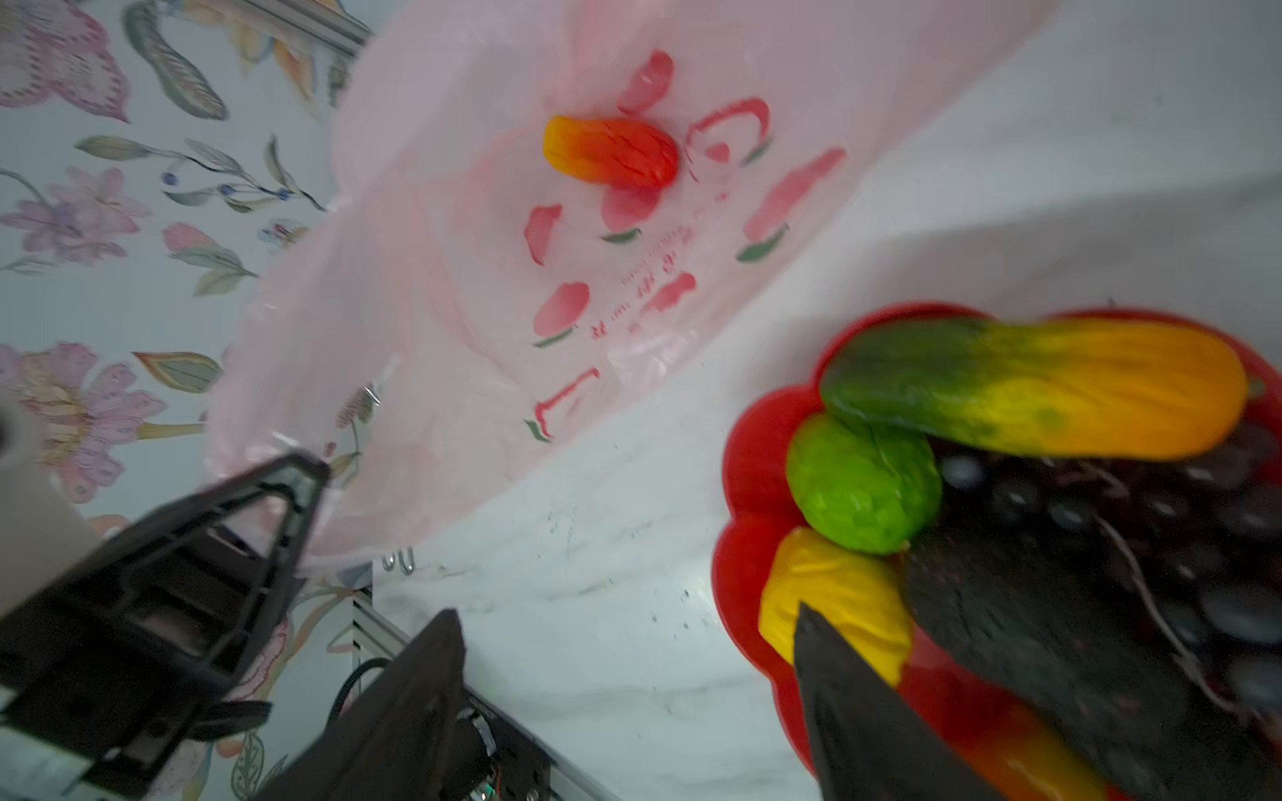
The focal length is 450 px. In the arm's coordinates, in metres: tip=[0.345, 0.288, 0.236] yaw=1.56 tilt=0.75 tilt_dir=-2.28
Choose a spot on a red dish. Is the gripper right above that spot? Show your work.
Red dish: at (941, 691)
Going straight down, the gripper lands at: (813, 491)
Gap right in the image ~ 0.053 m
Gap up in the image ~ -0.107 m
Image right, in the arm's axes = (cos(yaw), sin(yaw)) = (cos(1.56), sin(1.56)) = (0.011, 1.000)
Image up, in the arm's axes = (-sin(yaw), cos(yaw)) = (-1.000, 0.011)
Move = gap right * image right + gap up * image up = 0.053 * (0.011, 1.000) + (-0.107) * (-1.000, 0.011) = (0.108, 0.052) m
Target = tip + move = (0.345, 0.288) + (0.108, 0.052) = (0.453, 0.340) m
Distance to move = sqrt(0.108**2 + 0.052**2) = 0.120 m
Lined up (within 0.02 m)? 0.120 >= 0.02, so no
